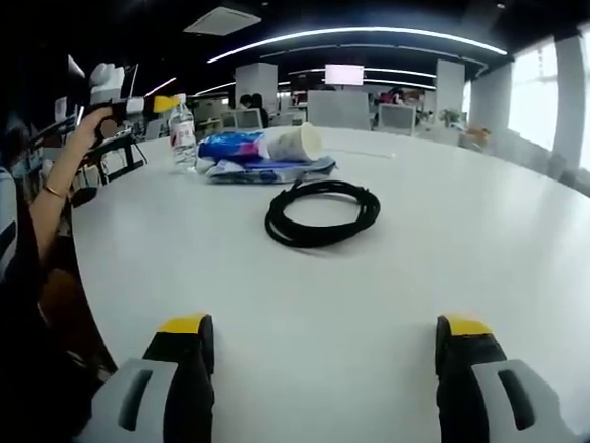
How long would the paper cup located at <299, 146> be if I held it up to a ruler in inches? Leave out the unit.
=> 3.8
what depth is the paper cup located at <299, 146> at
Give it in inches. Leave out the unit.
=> 14.1
